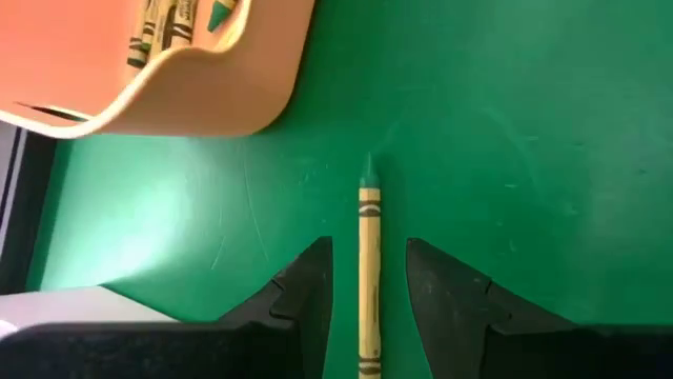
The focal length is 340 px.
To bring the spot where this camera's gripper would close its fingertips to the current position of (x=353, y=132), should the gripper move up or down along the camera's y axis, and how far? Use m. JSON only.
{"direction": "up", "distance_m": 0.044}

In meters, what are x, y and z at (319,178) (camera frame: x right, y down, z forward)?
(-0.009, -0.006, 0.150)

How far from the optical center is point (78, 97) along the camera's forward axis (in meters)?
0.163

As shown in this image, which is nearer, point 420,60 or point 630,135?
point 630,135

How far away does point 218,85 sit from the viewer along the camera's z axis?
4.14 inches

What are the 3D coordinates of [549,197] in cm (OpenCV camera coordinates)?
(7.1, 0.2, 11.5)

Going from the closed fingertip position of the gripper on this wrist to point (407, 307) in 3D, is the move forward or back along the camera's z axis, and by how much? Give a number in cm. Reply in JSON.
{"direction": "forward", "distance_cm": 2.4}

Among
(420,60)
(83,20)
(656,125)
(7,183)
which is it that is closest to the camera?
(656,125)

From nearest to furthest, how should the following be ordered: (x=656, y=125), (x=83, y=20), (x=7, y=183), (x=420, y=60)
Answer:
(x=656, y=125) < (x=420, y=60) < (x=83, y=20) < (x=7, y=183)

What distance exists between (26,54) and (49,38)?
0.014 m

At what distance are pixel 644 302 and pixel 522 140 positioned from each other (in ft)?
0.203

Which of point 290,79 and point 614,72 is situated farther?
point 290,79

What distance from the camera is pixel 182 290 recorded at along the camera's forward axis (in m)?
0.182

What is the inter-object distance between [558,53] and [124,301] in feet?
0.781

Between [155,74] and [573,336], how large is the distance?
93mm

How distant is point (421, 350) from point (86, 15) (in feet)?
0.749

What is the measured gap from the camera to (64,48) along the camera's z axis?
17.0 cm

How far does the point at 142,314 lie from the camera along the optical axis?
179mm

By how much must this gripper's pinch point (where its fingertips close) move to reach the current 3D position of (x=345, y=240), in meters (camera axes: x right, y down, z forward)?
(-0.008, 0.001, 0.035)

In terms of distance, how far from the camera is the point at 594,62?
0.360 feet

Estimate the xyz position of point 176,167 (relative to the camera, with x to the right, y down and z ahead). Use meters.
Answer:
(-0.089, -0.014, 0.185)

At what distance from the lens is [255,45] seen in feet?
0.360

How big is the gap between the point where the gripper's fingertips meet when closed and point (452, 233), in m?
0.037

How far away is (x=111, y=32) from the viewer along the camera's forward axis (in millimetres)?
186

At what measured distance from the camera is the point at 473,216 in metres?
0.124

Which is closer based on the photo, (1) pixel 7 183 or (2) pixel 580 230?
(2) pixel 580 230

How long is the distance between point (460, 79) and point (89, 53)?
0.618 feet
